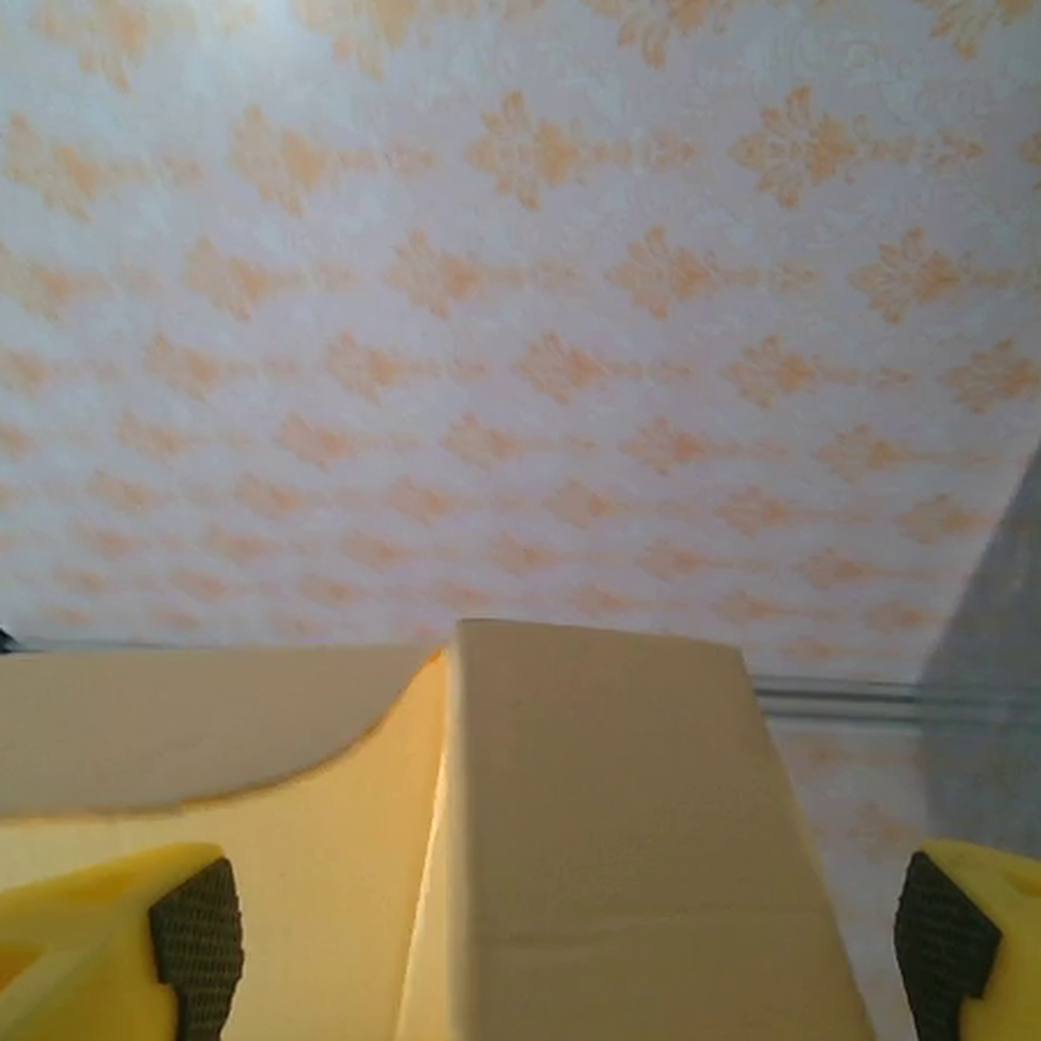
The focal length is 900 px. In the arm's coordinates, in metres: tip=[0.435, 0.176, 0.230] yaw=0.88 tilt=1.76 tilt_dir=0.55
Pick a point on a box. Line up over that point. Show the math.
Box: pixel (520, 856)
Going straight down, the gripper lands at: (566, 881)
Gap right in the picture ≈ 0.001 m
Gap up in the picture ≈ -0.002 m
Picture right, in the arm's axes = (cos(yaw), sin(yaw)) = (cos(0.88), sin(0.88)) = (0.637, 0.771)
Picture up, in the arm's axes = (-sin(yaw), cos(yaw)) = (-0.771, 0.637)
Move = gap right × picture right + gap up × picture up = 0.001 × (0.637, 0.771) + (-0.002) × (-0.771, 0.637) = (0.002, -0.001) m
Target = tip + move = (0.435, 0.176) + (0.002, -0.001) = (0.437, 0.175) m
Length of the move = √(0.002² + (-0.001)²) = 0.002 m
Lined up before the move (within 0.02 m)? 0.002 < 0.02, so yes
